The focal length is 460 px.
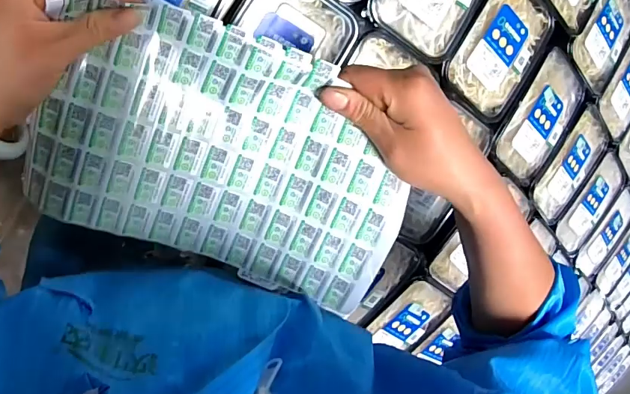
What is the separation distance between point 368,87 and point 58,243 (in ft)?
1.495

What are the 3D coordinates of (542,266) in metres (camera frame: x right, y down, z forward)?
(0.194, 0.063, 0.351)

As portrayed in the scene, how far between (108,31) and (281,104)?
12.2cm

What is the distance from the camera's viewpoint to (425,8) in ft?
1.556

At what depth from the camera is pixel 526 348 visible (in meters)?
0.329

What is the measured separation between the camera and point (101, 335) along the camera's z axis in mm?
239

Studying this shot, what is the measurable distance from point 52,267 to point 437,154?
0.472m

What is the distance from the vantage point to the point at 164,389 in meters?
0.226

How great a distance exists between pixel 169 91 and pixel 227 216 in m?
0.101

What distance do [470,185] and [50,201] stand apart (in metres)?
0.285

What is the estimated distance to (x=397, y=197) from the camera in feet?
1.057

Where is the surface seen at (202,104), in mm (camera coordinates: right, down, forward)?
(-73, -61, 291)

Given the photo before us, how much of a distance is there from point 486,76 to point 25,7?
0.510 metres

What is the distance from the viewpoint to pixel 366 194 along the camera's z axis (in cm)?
32.1

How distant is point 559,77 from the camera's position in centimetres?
58.0

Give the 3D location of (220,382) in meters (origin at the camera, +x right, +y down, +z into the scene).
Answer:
(-0.043, 0.095, 0.218)

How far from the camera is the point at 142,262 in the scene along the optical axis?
1.671ft

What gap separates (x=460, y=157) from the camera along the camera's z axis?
0.957 ft
